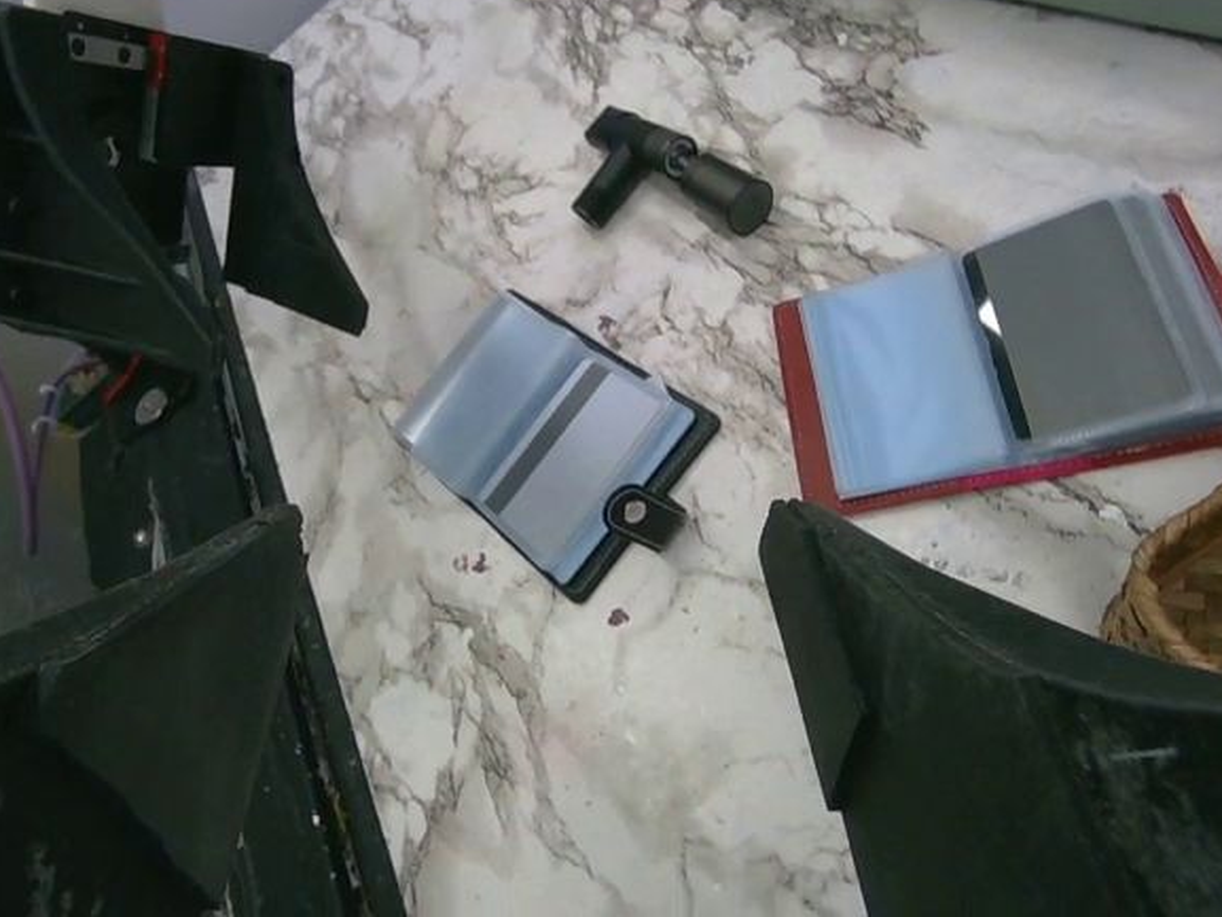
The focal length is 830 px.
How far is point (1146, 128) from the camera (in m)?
0.34
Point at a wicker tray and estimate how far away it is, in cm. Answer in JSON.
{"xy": [1197, 598], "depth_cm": 25.8}
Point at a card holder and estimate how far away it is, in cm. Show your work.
Pixel: (562, 445)
Opposite edges: (494, 525), (625, 365)
Span in the image = √((625 - 494)² + (525 - 365)²) = 207 px
True span ≈ 9.8 cm
Depth = focal length · true span / span in the image = 830 · 9.8 / 207 = 39.3 cm
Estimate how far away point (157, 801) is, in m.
0.10
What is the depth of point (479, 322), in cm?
44.7
